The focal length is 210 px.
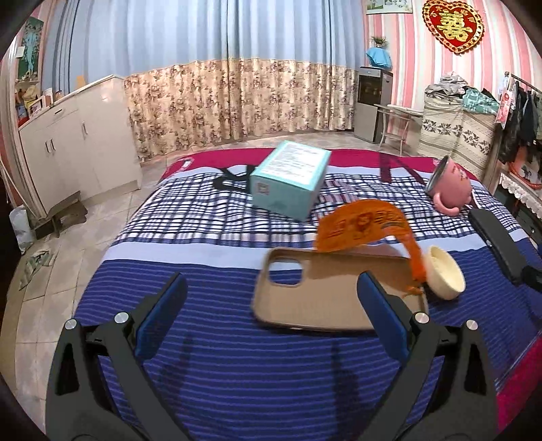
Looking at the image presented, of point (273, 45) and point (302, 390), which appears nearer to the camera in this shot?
point (302, 390)

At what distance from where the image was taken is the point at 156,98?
5.122 ft

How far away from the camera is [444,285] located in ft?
0.412

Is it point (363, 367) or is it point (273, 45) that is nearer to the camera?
point (363, 367)

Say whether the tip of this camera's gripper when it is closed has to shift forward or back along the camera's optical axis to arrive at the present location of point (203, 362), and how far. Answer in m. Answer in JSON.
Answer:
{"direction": "back", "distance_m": 0.019}

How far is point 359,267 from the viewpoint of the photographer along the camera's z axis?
0.179 meters

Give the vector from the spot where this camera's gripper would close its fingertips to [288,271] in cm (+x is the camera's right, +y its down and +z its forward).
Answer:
(1.6, 1.4, 5.0)

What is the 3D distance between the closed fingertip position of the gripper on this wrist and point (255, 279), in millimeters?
46

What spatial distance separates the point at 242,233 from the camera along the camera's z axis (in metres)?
0.212

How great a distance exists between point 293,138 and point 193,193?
2280 millimetres

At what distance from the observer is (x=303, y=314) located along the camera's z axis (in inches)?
5.69

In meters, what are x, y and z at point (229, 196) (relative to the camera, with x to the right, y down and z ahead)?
(-0.052, -0.024, 0.262)

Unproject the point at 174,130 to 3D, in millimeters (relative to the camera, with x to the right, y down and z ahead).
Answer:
(-972, -866, 1830)

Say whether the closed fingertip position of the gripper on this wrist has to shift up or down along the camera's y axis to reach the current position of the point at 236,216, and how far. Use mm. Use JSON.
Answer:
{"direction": "up", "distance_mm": 35}

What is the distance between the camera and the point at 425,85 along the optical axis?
1594mm

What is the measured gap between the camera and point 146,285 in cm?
15.8

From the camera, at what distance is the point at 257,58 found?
174.9cm

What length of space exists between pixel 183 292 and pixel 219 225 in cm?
13.0

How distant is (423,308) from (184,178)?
1.151ft

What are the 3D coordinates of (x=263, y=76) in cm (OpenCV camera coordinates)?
(-8.2, -150.5, 190.9)

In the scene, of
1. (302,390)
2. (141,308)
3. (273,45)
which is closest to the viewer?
(141,308)

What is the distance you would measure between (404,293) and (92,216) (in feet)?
5.650

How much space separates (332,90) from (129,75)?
236.2 cm

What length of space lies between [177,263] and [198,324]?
6.7 cm

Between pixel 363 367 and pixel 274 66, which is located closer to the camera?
pixel 363 367

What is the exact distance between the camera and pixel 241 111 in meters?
2.039

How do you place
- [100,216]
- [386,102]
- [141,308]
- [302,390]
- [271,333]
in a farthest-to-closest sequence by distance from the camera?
[386,102] > [100,216] > [271,333] > [302,390] > [141,308]
